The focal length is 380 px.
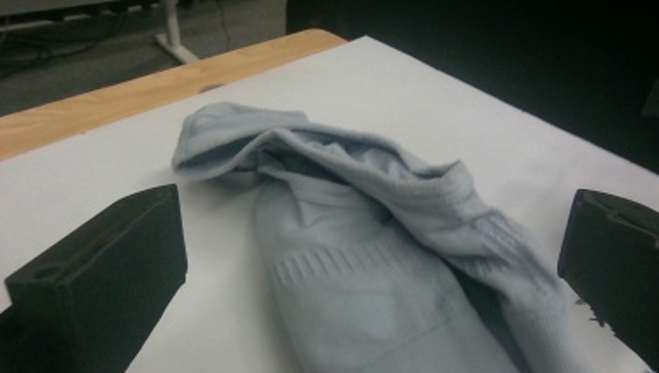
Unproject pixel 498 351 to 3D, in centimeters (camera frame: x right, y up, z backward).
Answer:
(8.2, -8.0, -18.1)

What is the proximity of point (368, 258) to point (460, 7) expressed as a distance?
34.87 inches

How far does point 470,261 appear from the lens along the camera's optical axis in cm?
18.8

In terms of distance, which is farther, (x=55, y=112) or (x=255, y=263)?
(x=55, y=112)

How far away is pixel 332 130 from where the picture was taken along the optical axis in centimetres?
22.9

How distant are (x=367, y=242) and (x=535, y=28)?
29.06 inches

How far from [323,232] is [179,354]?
0.11 meters

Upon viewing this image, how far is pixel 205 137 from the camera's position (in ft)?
0.82

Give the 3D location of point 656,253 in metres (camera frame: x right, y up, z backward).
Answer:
(0.053, -0.011, -0.060)

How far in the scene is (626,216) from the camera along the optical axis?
66 mm

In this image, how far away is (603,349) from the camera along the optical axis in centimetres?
24.5

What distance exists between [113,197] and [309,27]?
4.394 feet

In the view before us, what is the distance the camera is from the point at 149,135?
13.64 inches

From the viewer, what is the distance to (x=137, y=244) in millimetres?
69

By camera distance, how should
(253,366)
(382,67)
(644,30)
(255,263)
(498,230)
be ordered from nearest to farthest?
(498,230)
(253,366)
(255,263)
(382,67)
(644,30)

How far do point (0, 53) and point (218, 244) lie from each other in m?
1.89

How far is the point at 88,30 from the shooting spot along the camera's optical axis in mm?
1783

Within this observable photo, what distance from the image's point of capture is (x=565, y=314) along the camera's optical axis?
16.4 cm

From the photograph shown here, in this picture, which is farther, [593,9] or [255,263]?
[593,9]

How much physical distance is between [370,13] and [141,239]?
1324 millimetres

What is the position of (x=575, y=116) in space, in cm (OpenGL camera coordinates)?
(46.4, 13.2, -70.5)

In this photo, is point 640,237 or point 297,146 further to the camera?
point 297,146

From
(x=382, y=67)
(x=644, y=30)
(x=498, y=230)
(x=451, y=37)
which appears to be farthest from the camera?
(x=451, y=37)
